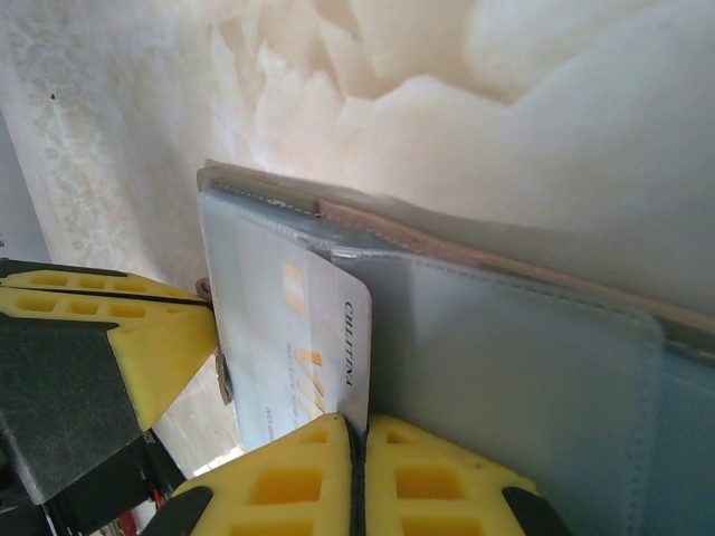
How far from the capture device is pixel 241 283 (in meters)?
0.12

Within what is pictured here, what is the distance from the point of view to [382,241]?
0.269 feet

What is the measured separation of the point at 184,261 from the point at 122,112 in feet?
0.22

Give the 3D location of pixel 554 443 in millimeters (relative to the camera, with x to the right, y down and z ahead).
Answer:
(29, 25, 64)

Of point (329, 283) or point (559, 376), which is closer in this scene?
point (559, 376)

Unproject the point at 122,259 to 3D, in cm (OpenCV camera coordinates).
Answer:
(-13.5, -0.8, 25.1)

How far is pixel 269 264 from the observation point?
0.10 meters

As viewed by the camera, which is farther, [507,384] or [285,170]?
[285,170]

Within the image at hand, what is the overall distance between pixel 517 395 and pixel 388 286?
0.03m

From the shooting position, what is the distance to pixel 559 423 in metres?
0.06

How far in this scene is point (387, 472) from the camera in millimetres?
68

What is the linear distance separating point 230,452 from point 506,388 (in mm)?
180

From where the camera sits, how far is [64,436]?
0.12 m

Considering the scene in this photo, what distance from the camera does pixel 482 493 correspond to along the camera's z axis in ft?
0.20

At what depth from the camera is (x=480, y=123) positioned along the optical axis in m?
0.06

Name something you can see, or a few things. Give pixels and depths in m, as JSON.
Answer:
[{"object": "card", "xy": [291, 335], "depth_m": 0.105}]

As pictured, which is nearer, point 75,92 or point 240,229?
point 240,229

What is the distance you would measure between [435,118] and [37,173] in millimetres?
440
